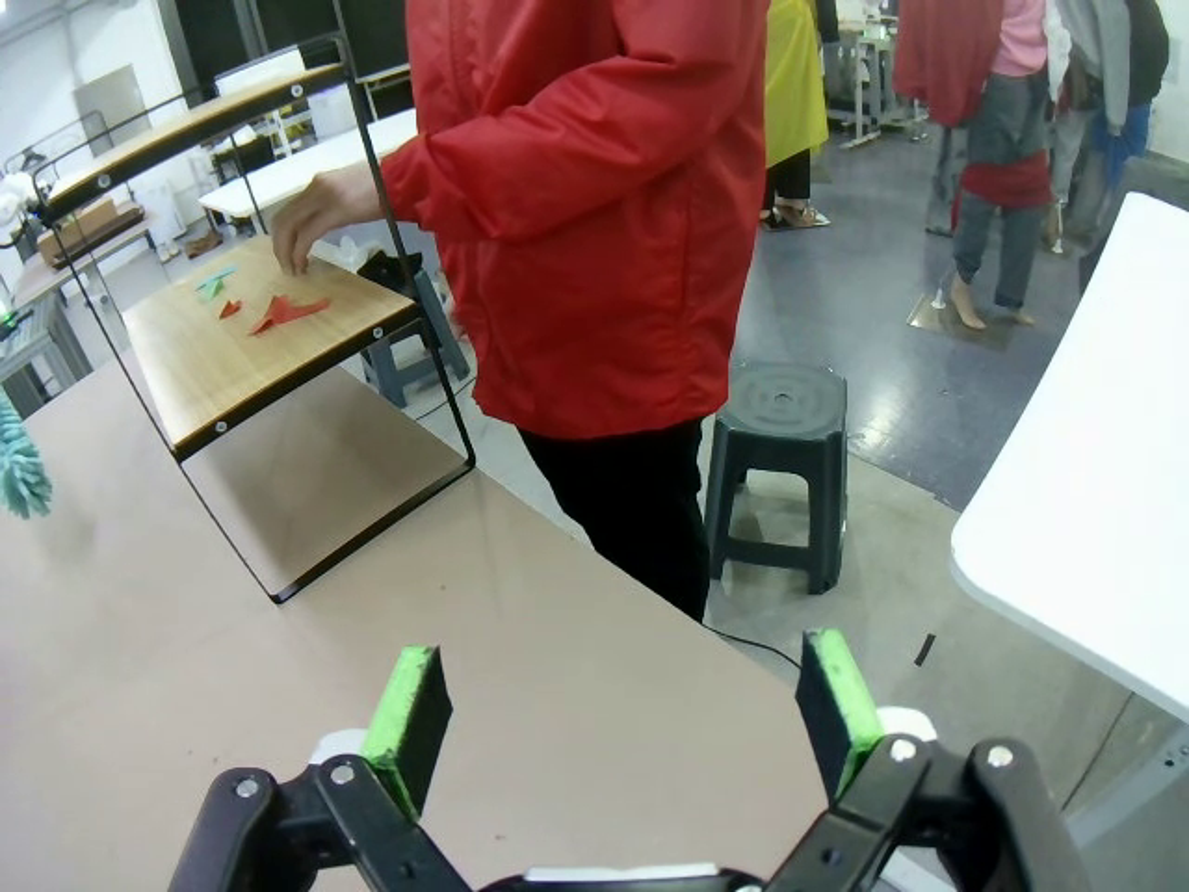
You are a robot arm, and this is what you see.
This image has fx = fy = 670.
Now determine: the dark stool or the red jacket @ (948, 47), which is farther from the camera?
The red jacket.
